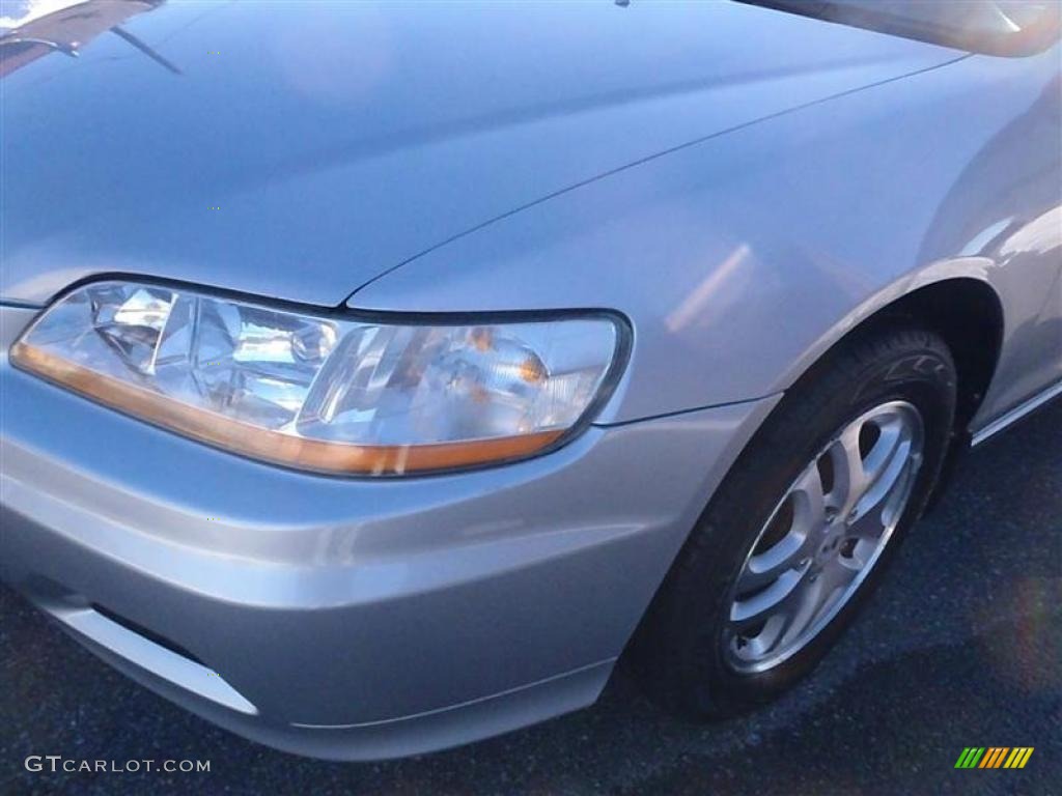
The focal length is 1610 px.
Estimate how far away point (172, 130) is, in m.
1.89
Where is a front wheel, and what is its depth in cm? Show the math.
Pixel: (801, 527)
Opposite edges: (673, 708), (934, 336)
Apparent size = √((934 - 673)² + (708 - 336)²) = 454 px
Actual size ≈ 56.2 cm
Depth = focal length × actual size / apparent size = 1610 × 56.2 / 454 = 199.3 cm
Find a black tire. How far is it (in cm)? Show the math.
Pixel: (751, 504)
Opposite edges: (662, 702), (917, 325)
Apparent size = √((917 - 662)² + (702 - 325)²) = 455 px
Actual size ≈ 53.4 cm
Depth = focal length × actual size / apparent size = 1610 × 53.4 / 455 = 189.0 cm
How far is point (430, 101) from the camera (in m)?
1.92
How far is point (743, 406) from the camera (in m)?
1.74
